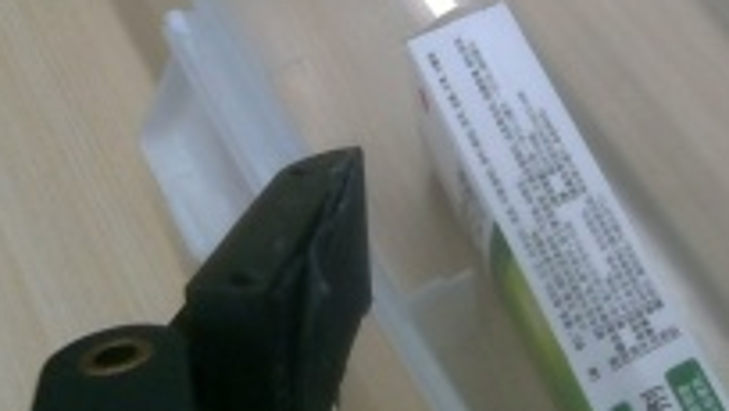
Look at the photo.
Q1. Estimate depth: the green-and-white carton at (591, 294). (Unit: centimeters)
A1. 16.3 centimeters

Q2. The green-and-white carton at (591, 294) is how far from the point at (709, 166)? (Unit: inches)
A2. 5.2 inches

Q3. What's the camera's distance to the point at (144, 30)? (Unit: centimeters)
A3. 31.0 centimeters

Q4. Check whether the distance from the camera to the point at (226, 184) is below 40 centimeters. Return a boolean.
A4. true

